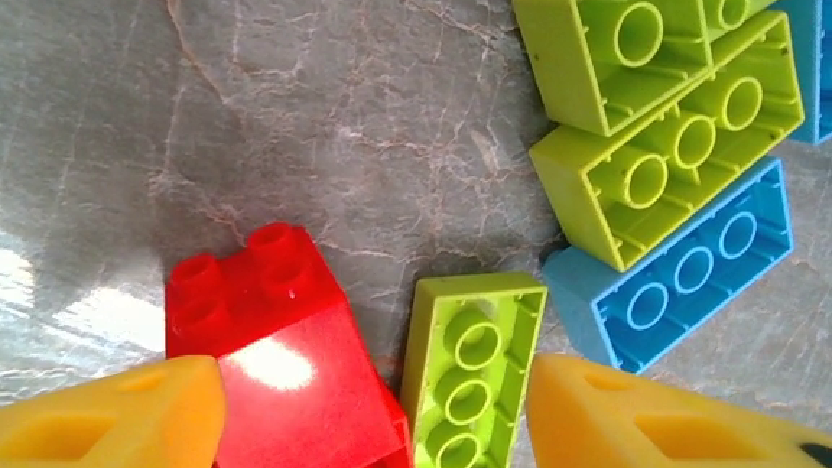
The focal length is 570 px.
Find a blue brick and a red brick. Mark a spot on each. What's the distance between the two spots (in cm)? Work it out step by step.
Blue brick: at (681, 270), depth ≈ 14.8 cm
Red brick: at (286, 379), depth ≈ 9.5 cm
Offset across the image ≈ 9.6 cm
Depth offset = 14.8 − 9.5 = 5.3 cm
Straight-line distance = √(offset across the image² + depth offset²) = √(9.6² + 5.3²) = 11.0 cm
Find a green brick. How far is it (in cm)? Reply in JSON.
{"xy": [471, 386], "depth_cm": 14.4}
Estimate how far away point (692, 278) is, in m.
0.147
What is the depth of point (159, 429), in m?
0.070
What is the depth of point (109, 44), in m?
0.101
